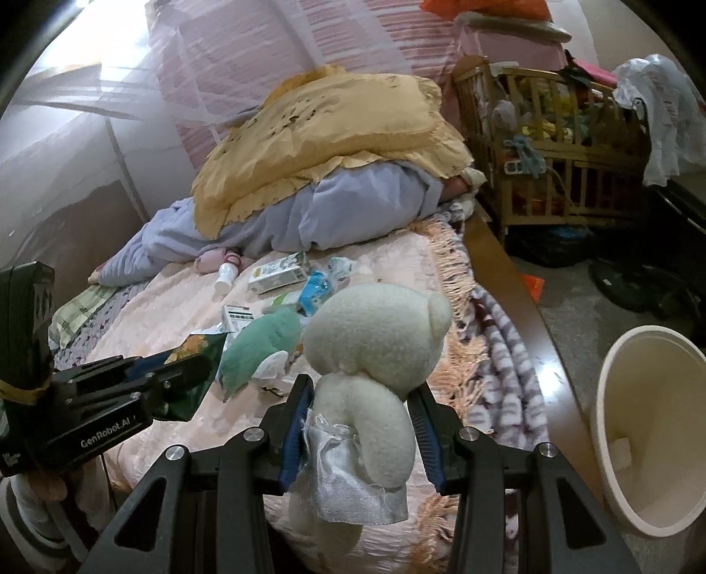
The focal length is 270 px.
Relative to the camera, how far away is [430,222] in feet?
1.462

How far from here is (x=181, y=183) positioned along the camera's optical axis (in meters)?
1.495

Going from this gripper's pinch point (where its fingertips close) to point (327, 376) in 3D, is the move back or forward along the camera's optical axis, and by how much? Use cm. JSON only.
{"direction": "back", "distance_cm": 2.8}

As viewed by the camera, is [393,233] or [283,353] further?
[393,233]

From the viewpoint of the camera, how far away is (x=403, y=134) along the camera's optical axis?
397 millimetres

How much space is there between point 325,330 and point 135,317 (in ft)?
2.800

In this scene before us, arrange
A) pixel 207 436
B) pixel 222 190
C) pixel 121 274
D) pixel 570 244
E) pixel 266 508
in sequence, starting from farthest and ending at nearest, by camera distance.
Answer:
pixel 121 274
pixel 570 244
pixel 222 190
pixel 207 436
pixel 266 508

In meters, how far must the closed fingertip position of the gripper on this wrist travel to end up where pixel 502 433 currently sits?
0.141

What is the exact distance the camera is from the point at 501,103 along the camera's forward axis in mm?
584

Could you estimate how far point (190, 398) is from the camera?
15.5 cm

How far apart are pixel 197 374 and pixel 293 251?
43.6 cm

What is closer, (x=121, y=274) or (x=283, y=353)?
(x=283, y=353)

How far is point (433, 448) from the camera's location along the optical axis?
76mm

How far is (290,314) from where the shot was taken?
321 millimetres

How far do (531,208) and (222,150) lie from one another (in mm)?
1073

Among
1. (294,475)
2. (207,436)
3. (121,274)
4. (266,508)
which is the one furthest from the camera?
(121,274)

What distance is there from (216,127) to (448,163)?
621 millimetres

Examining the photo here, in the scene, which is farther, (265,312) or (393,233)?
(393,233)

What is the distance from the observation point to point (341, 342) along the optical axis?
95mm

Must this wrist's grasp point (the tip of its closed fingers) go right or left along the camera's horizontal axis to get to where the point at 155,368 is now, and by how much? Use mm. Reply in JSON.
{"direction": "left", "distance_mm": 131}

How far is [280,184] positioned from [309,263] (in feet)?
0.618

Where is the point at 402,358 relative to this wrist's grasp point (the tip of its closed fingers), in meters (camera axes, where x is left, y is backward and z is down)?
(-0.015, 0.041, -0.022)

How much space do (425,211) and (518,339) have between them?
0.299 metres

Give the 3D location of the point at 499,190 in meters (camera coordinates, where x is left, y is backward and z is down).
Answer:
(-0.535, -0.833, -0.455)

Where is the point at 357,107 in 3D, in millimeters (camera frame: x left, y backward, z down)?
(-5, -419, -399)

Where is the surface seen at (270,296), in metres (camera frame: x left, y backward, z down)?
(0.160, -0.502, -0.032)

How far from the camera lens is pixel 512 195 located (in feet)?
2.752
